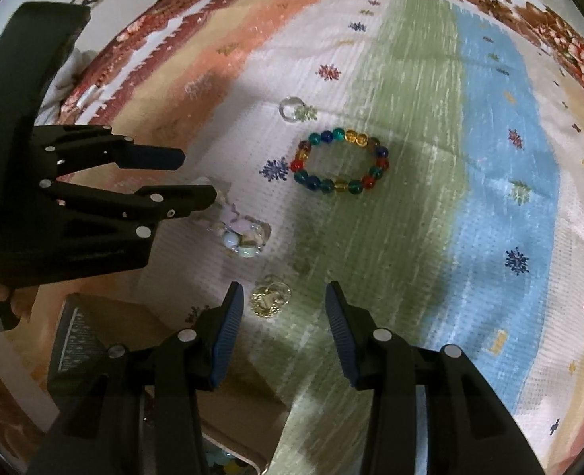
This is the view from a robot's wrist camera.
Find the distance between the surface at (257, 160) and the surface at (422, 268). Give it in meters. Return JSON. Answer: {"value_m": 0.14}
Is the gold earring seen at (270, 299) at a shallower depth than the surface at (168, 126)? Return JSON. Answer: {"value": true}
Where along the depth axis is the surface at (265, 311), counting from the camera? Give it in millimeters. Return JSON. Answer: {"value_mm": 147}
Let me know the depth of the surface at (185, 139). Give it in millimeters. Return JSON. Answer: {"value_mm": 196}
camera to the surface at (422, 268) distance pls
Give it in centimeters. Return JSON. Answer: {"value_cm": 14}
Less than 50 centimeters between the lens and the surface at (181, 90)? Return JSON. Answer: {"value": true}
